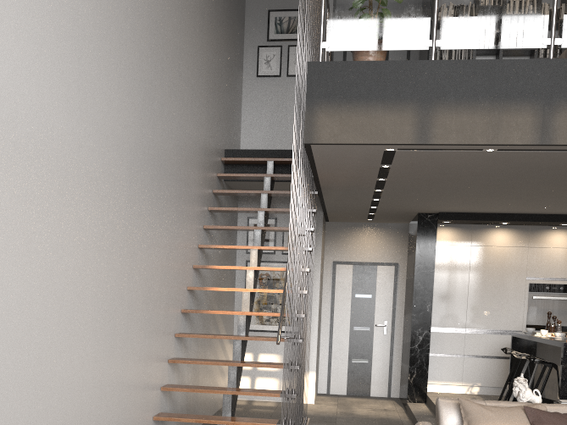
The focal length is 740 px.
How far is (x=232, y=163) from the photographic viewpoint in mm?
9305

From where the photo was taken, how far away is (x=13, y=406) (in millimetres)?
3389

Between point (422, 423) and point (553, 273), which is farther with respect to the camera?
point (553, 273)

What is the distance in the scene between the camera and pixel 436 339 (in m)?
10.2

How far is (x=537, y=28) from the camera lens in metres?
5.89

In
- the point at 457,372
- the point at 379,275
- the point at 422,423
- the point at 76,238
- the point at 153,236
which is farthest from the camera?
the point at 379,275

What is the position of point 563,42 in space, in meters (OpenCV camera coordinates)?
(2.00, -1.18, 5.86)

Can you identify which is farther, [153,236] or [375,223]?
[375,223]

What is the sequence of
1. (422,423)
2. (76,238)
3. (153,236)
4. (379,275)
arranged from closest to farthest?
1. (76,238)
2. (422,423)
3. (153,236)
4. (379,275)

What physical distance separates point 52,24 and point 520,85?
11.1 feet

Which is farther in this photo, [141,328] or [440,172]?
[440,172]

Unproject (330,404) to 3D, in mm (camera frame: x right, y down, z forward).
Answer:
(682, 2661, 10183)

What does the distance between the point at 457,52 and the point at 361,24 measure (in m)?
4.43

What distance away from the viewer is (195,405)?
25.3 feet

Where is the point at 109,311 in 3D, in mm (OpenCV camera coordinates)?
(-1156, 649, 4861)

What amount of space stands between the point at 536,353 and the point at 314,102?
503 centimetres

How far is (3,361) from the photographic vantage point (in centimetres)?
330

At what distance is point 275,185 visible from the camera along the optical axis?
31.6ft

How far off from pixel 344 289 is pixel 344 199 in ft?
9.17

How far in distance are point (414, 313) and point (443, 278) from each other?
28.1 inches

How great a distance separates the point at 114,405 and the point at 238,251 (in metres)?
5.60

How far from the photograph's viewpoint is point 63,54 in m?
4.16

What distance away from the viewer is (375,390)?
36.8ft
